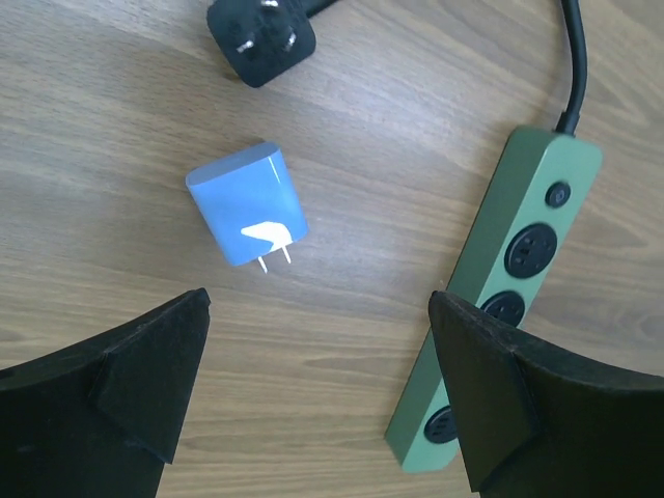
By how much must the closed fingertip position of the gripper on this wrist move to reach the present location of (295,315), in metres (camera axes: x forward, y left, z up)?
(0.090, 0.018, -0.020)

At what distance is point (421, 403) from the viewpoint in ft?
0.91

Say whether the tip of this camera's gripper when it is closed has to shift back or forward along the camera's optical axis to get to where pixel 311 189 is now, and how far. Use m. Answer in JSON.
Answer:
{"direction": "forward", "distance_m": 0.060}

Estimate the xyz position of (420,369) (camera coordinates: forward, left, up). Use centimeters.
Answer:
(28.4, -6.0, -8.0)

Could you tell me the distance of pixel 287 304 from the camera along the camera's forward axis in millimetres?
234

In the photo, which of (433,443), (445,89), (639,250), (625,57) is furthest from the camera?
(639,250)

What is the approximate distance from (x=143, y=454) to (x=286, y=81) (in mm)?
156

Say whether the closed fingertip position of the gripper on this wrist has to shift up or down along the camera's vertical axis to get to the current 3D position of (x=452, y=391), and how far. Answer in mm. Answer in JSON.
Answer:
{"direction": "down", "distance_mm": 27}

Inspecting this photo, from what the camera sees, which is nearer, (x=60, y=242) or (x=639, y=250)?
(x=60, y=242)

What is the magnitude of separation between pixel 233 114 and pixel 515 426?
16.3cm

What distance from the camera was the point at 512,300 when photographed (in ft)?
0.81

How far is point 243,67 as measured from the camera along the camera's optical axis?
0.16m

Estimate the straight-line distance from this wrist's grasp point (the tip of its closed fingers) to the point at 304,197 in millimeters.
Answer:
76

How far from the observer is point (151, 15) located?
0.16 m

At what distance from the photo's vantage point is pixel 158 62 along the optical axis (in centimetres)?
16.5

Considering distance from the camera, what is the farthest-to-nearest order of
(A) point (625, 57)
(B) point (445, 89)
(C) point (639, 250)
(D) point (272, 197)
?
(C) point (639, 250) > (A) point (625, 57) > (B) point (445, 89) > (D) point (272, 197)

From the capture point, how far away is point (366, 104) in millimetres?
200

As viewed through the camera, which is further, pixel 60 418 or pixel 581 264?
pixel 581 264

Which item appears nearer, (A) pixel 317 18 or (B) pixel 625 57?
(A) pixel 317 18

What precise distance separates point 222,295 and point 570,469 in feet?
0.59

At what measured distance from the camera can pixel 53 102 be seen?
15.9 centimetres

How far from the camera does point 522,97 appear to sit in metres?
0.23

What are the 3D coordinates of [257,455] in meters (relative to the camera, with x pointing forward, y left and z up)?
(0.277, 0.053, -0.138)

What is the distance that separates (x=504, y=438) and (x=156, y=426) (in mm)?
87

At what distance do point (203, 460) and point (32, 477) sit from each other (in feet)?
0.73

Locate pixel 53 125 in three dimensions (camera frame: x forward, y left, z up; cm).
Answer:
(16.2, 11.3, 5.2)

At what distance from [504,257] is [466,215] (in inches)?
1.37
